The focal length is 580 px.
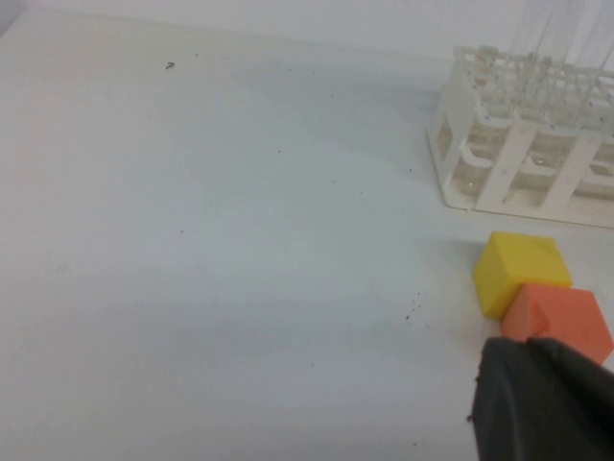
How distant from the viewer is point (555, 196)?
1.253 feet

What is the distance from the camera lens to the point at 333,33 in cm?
56.9

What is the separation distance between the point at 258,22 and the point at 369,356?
400 millimetres

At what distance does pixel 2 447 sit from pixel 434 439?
0.570ft

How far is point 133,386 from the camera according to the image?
0.831 ft

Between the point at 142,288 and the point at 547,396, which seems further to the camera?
the point at 142,288

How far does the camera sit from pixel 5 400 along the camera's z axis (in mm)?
246

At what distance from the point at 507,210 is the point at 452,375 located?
0.506 ft

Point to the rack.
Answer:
(509, 154)

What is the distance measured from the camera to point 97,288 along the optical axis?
296 millimetres

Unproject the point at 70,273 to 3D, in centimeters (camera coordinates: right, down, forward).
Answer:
(-12.3, 1.9, 30.3)

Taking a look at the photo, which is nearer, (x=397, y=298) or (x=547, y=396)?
(x=547, y=396)

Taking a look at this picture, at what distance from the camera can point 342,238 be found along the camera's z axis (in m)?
0.340

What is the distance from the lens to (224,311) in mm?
289

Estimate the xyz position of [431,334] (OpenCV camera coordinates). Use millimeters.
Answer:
(60, 49, 287)

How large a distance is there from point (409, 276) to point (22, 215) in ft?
0.725

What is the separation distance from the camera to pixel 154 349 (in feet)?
0.882

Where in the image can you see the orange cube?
(558,320)
